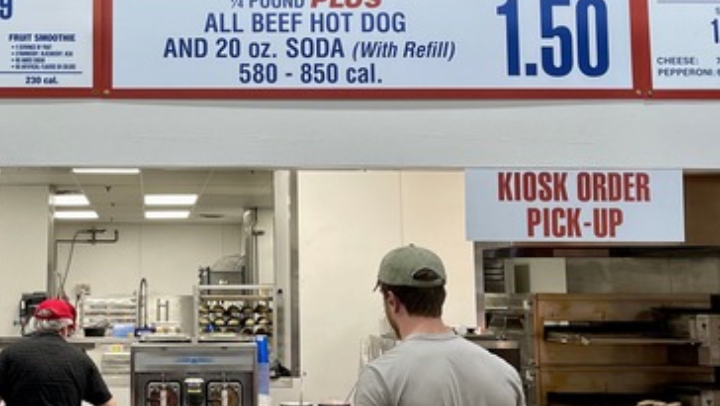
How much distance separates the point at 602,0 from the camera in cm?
334

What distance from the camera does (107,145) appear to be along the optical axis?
3101mm

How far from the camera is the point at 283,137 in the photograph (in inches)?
126

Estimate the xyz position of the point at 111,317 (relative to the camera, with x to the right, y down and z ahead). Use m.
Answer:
(-2.82, 1.31, 12.12)

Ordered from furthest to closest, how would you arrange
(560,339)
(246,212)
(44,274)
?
(246,212), (44,274), (560,339)

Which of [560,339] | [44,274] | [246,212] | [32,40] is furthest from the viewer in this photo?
[246,212]

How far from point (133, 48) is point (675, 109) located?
5.36 feet

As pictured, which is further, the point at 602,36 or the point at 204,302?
the point at 204,302

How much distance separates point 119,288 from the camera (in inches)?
646

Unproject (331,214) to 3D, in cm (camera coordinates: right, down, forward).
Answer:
(-19, 7, 685)

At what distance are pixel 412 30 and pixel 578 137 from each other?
589 millimetres

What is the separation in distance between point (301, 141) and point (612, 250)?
13.8 ft

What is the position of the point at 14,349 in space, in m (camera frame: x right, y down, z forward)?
(-1.53, 0.66, 4.68)

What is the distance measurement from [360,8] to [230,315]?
14.7 feet

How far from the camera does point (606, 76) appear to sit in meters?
3.33

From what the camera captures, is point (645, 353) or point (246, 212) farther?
point (246, 212)

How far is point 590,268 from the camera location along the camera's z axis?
22.9ft

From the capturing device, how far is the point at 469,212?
3.30m

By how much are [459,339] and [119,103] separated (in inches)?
48.4

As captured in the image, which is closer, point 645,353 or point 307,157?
point 307,157

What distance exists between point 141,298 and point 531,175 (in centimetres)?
851

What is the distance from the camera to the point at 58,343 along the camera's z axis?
4787 millimetres

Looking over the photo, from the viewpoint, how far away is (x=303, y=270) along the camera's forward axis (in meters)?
6.79
